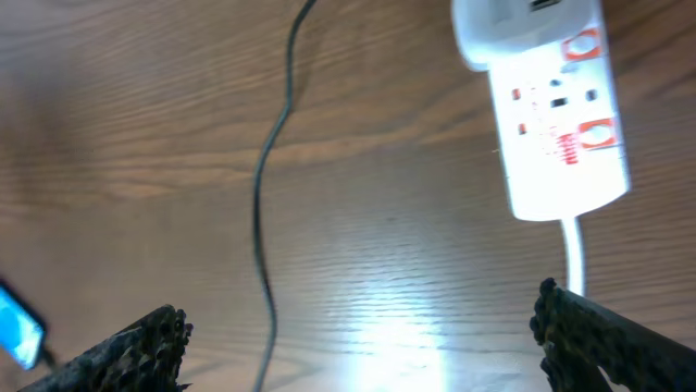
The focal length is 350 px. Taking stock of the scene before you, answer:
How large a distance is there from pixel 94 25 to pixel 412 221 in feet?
1.291

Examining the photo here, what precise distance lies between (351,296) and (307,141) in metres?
0.138

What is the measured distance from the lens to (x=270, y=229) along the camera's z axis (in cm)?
32.2

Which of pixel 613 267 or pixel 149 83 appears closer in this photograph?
pixel 613 267

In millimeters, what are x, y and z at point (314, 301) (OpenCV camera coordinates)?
(-26, 95, 313)

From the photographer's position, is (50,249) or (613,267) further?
(50,249)

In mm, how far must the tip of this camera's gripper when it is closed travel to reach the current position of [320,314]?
230

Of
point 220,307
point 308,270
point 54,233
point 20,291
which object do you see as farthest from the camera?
point 20,291

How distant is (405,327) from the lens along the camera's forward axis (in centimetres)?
28.6

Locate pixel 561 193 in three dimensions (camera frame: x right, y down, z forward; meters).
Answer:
(0.134, -0.001, 0.216)

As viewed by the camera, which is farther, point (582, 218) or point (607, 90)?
point (582, 218)

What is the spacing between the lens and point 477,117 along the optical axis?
25.3 centimetres

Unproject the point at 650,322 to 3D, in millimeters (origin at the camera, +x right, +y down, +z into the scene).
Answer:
(200, 84, 228)

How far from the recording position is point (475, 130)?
25.4 centimetres

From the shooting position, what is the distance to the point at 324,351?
1.031 feet

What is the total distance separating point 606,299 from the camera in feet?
0.772

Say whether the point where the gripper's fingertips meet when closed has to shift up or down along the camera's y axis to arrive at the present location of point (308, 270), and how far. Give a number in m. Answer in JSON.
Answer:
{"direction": "down", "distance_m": 0.033}

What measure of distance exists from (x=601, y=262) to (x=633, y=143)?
80 mm

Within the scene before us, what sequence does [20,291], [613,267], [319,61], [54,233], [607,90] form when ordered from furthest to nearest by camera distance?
[20,291]
[54,233]
[319,61]
[613,267]
[607,90]

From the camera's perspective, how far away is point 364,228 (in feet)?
0.953

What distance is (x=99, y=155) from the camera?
39.0cm

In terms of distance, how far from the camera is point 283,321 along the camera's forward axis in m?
0.326

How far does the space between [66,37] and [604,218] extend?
0.544m

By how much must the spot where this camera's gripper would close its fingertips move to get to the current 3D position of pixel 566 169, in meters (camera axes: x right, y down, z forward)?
(0.136, -0.050, 0.119)

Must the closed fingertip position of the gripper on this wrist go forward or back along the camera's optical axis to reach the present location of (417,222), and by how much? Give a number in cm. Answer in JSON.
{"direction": "forward", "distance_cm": 18.0}

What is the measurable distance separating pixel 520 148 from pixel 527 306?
115 millimetres

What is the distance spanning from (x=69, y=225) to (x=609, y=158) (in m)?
0.536
